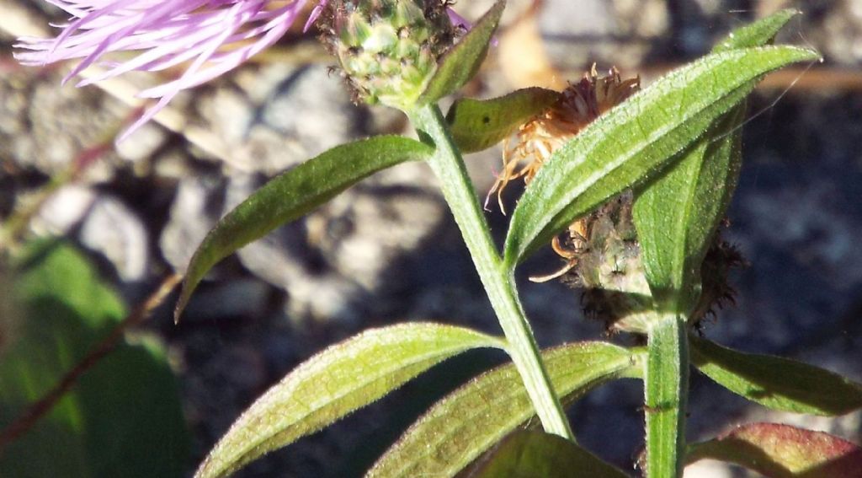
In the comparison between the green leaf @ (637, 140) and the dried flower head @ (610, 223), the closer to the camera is the green leaf.
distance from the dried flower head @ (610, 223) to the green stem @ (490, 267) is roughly 3 cm
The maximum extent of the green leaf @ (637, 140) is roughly 4 cm.
